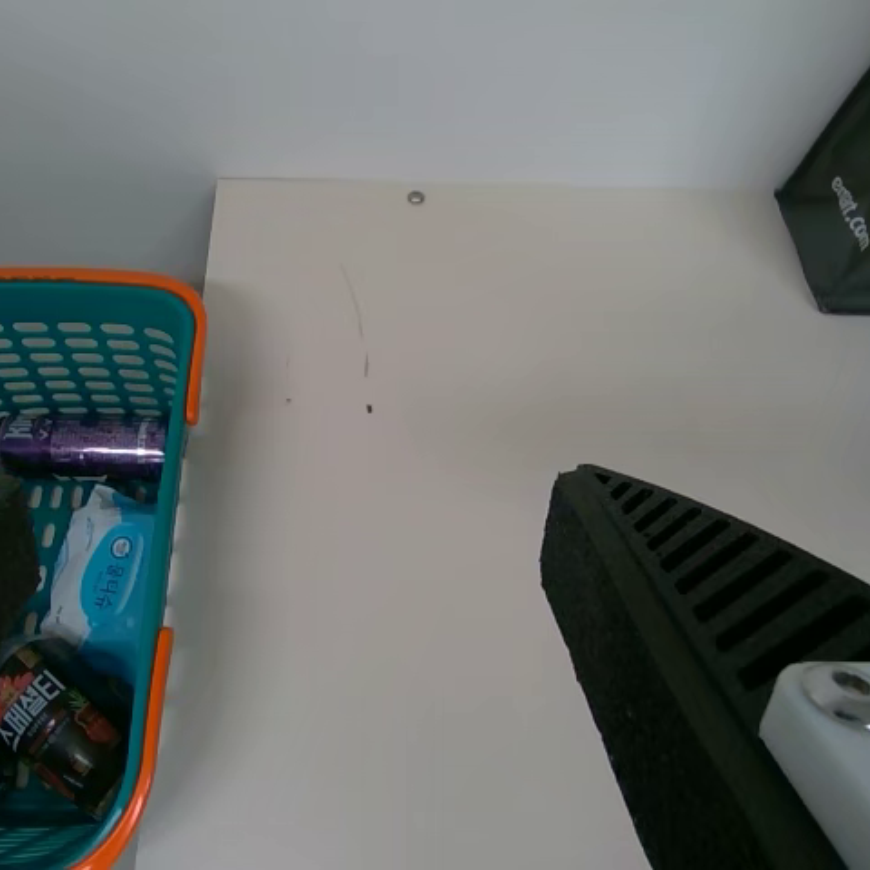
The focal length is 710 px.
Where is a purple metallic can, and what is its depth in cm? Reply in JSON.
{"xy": [31, 444], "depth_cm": 58.1}
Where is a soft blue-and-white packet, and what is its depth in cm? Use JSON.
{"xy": [104, 560], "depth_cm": 55.2}
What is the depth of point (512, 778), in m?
0.395
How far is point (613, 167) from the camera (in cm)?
58.6
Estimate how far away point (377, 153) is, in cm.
57.8
